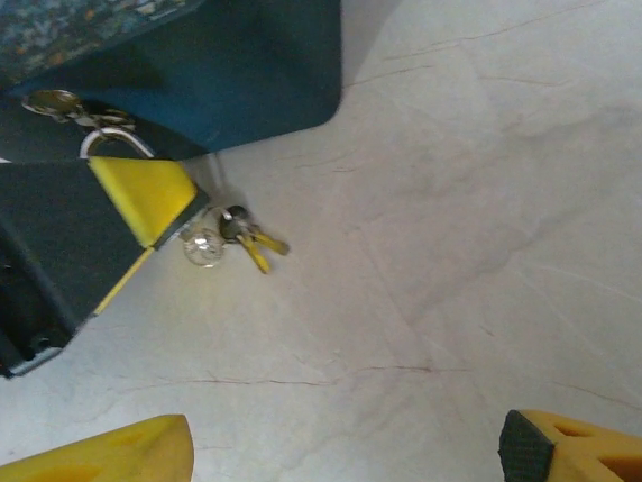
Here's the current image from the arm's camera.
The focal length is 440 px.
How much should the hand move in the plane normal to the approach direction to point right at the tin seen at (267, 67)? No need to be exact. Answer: left 3 centimetres, then up 7 centimetres
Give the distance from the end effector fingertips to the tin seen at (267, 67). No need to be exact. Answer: 12 centimetres
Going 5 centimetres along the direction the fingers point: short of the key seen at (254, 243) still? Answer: yes
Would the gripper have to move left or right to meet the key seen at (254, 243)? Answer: left
